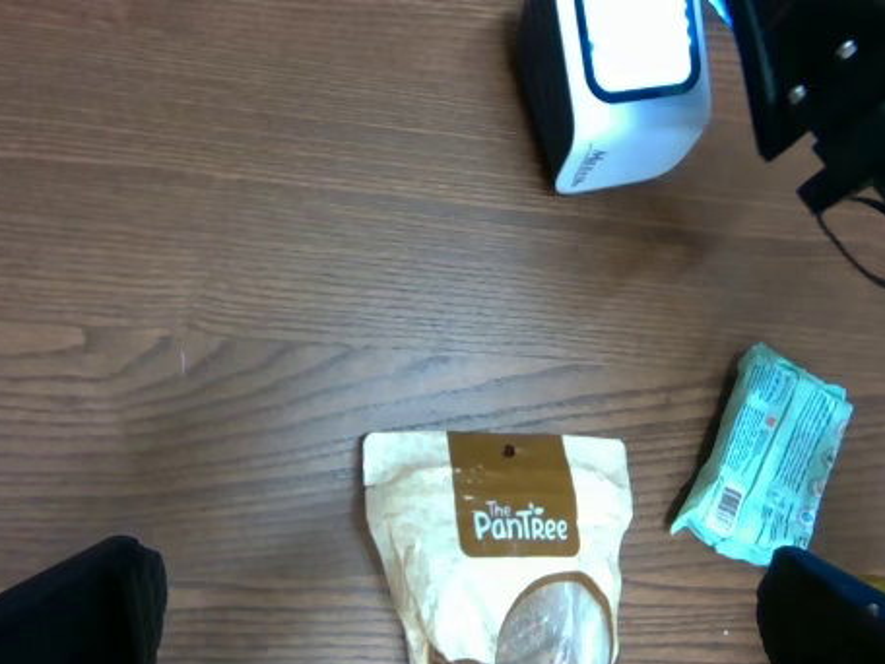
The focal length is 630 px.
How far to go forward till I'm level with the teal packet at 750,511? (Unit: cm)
21 centimetres.
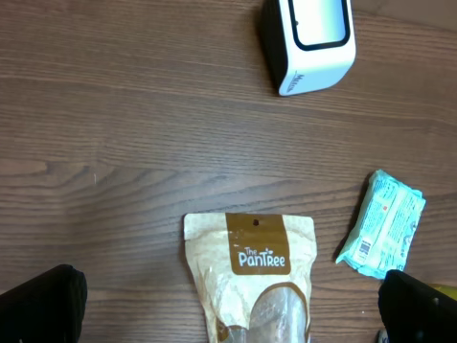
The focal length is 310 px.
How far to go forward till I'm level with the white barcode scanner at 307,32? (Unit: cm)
29 centimetres.
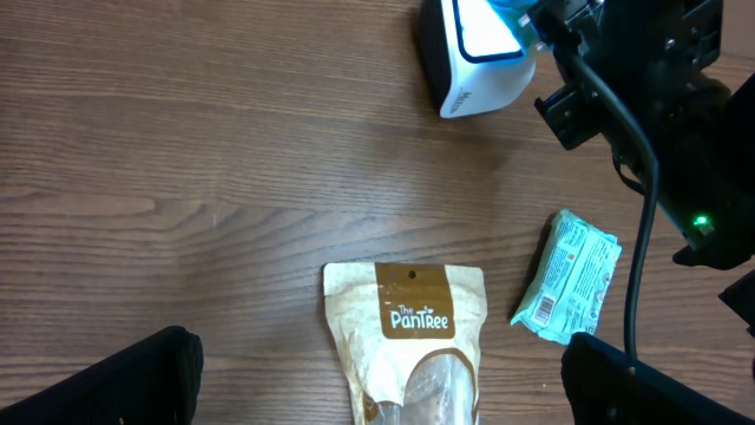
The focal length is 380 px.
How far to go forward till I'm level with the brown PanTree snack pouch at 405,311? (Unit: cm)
18 centimetres.
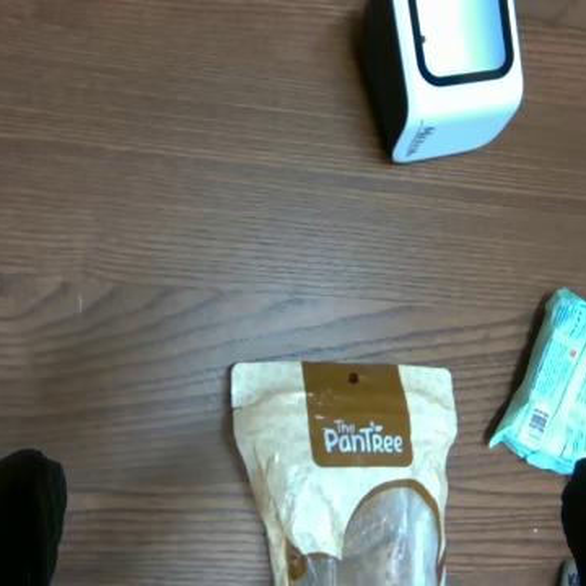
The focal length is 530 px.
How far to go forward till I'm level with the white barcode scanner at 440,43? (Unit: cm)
30 centimetres.
